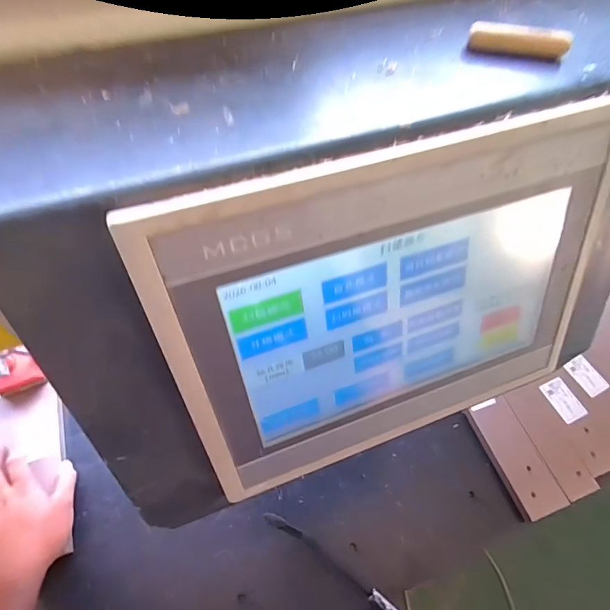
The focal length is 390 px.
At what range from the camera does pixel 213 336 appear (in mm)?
142

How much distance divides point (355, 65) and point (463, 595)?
1436 mm

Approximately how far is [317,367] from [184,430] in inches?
2.44

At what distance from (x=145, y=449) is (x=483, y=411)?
0.510 metres

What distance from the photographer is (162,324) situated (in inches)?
5.28

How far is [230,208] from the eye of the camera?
12.2 centimetres

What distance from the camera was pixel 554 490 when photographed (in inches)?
20.10

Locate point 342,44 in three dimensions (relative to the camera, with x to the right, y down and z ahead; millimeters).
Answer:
(15, -107, 160)

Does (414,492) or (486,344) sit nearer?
(486,344)

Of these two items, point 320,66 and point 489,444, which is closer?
point 320,66

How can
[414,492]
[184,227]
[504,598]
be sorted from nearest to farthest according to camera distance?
[184,227] → [414,492] → [504,598]

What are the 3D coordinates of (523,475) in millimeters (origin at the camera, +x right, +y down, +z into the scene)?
(290, 226, 518)

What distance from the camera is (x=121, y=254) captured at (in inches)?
4.65

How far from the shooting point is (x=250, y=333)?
152mm

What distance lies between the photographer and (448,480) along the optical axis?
0.532m

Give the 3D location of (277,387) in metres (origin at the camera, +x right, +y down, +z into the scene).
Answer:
(-0.012, 0.036, 0.171)

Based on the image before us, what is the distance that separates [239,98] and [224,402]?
0.116 m

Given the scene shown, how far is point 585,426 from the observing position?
0.554 meters

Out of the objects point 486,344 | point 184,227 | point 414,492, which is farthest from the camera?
point 414,492

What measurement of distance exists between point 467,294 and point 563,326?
2.90 inches

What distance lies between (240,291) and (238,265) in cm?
1.3

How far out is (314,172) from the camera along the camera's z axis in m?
0.128

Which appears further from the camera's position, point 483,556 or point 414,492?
point 483,556
